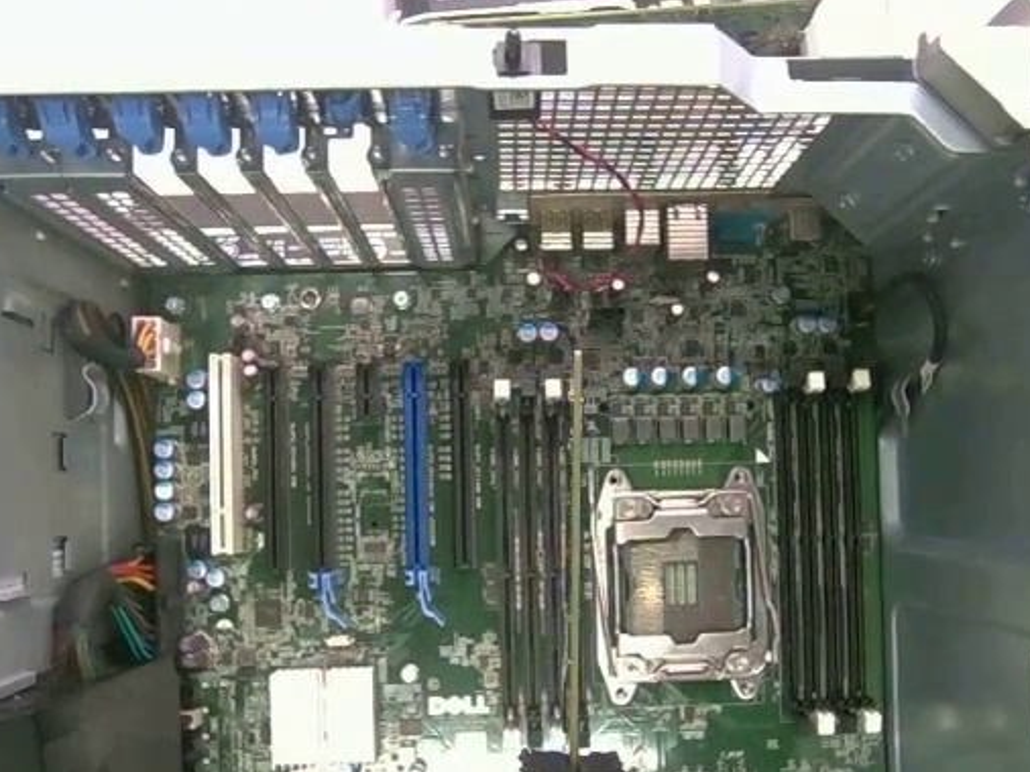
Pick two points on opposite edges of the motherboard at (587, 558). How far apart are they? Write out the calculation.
Physical size ≈ 30.5 cm
Edges: (185, 586), (875, 539)
Size in the image = √((875 - 185)² + (586 - 539)²) = 692 px
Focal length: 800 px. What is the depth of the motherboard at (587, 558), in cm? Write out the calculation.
Depth = focal length · physical size / size in the image = 800 · 30.5 / 692 = 35.3 cm
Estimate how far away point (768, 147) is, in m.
0.286
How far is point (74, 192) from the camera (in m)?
0.260
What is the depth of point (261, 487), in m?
0.352
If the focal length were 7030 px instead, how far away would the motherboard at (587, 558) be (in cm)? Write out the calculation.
Depth = focal length · physical size / size in the image = 7030 · 30.5 / 692 = 309.8 cm
